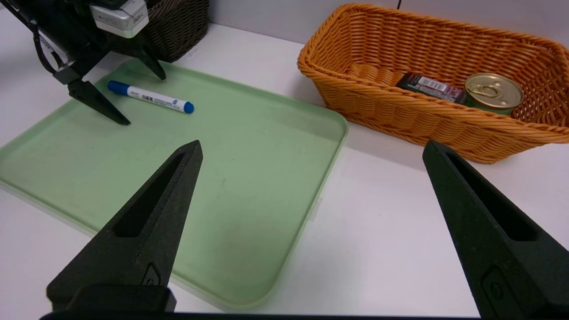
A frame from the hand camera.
### Tell me if the orange basket seen at (400, 115) is nearer to the camera than 0.79 meters.
Yep

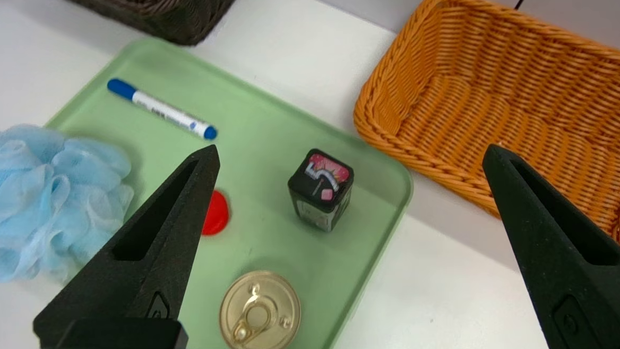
### Tell me if the tray seen at (265, 131) is nearer to the camera than 0.3 meters.
Nope

